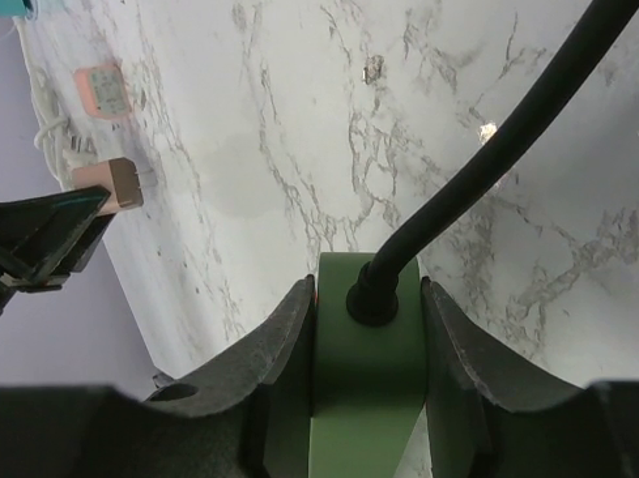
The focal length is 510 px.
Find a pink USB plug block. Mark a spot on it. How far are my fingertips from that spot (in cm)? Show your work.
Where the fingertips would meet: pixel (371, 292), depth ≈ 14.9 cm
Pink USB plug block: pixel (99, 82), depth ≈ 40.6 cm
Forward = object depth - fingertip depth = 40.6 - 14.9 = 25.7 cm
Right of the fingertips ≈ -22.1 cm
Down from the fingertips ≈ -13.1 cm
Distance = √(forward² + right² + down²) = √(25.7² + (-22.1)² + (-13.1)²) = 36.3 cm
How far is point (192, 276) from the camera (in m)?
0.450
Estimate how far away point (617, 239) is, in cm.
12.8
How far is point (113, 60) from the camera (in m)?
0.417
